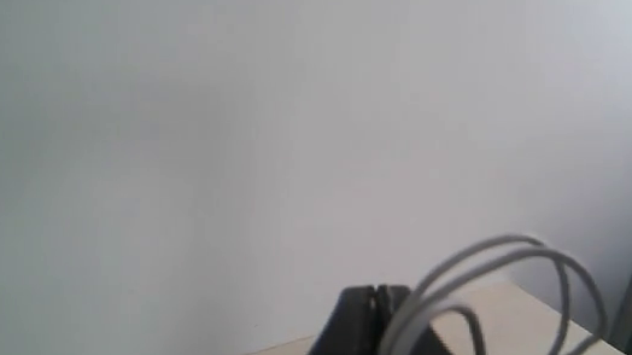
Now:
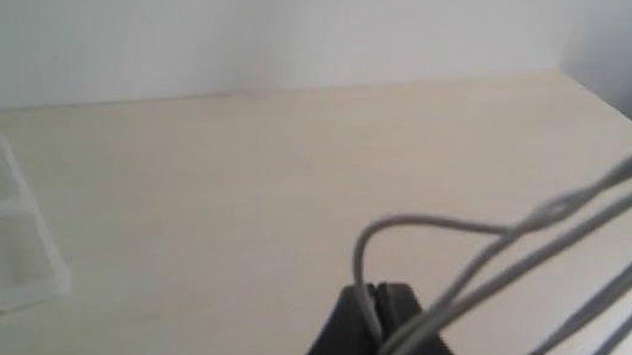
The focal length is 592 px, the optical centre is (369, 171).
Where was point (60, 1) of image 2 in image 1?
[29, 337]
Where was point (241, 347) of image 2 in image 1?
out of view
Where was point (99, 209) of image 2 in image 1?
out of view
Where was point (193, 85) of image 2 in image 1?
out of view
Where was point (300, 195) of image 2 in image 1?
out of view
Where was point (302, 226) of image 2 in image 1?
out of view
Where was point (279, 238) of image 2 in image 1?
out of view
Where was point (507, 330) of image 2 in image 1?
out of view
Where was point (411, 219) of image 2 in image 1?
out of view
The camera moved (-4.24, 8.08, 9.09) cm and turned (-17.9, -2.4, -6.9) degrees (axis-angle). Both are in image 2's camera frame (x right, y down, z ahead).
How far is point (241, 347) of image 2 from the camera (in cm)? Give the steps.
Same point in image 1: out of view, so can't triangulate
Depth by eye ≈ 41.9 cm
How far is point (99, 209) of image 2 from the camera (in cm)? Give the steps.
Same point in image 1: out of view, so can't triangulate
Depth by eye ≈ 48.1 cm
